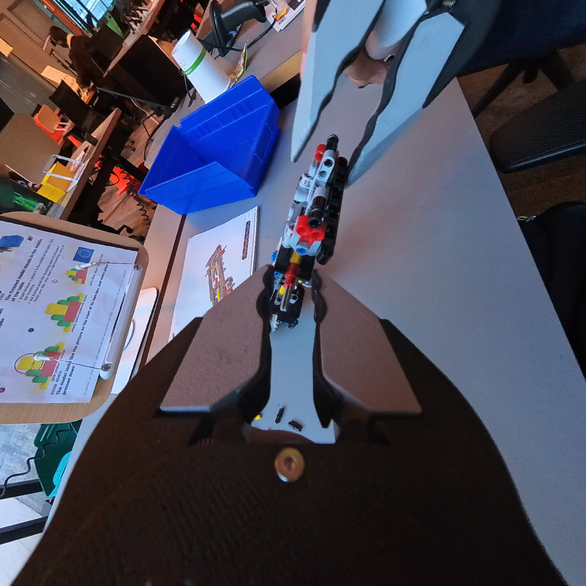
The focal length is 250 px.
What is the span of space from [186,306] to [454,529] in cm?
47.6

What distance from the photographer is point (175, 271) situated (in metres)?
0.543

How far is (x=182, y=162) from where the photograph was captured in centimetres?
63.3

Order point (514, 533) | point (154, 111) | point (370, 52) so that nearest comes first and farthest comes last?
point (514, 533), point (370, 52), point (154, 111)

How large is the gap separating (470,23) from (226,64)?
2.572 feet

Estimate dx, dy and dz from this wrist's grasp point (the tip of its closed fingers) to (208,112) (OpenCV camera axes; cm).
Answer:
(-19.0, -39.1, 40.2)

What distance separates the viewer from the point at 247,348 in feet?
0.268

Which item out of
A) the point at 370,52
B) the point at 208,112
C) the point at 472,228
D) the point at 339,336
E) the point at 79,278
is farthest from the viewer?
the point at 208,112

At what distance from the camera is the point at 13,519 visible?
1714mm

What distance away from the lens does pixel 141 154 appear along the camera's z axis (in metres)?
3.495

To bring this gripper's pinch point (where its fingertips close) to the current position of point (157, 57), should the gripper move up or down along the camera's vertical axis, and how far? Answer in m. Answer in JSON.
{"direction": "up", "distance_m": 0.752}

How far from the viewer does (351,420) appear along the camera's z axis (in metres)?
0.061

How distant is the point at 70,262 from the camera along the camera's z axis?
439mm

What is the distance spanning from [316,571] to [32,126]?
229.6 cm

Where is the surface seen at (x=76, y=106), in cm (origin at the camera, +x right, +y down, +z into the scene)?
(-294.0, -252.5, 333.7)

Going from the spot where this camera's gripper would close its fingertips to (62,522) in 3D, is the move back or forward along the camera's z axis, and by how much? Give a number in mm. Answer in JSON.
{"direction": "back", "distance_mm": 107}

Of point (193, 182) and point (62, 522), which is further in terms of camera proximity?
point (193, 182)

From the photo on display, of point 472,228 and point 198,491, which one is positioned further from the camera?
point 472,228

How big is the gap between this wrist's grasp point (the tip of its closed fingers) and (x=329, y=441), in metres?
0.197

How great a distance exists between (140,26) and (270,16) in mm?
2932

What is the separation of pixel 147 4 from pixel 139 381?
13.175ft

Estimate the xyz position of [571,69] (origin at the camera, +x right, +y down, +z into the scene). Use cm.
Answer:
(103.2, -82.8, 91.1)

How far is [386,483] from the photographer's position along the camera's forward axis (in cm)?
4.7

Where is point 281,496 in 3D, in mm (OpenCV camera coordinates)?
(-2, 38, 45)

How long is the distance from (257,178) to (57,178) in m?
1.824

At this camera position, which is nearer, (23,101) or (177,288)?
(177,288)

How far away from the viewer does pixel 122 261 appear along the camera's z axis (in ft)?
1.568
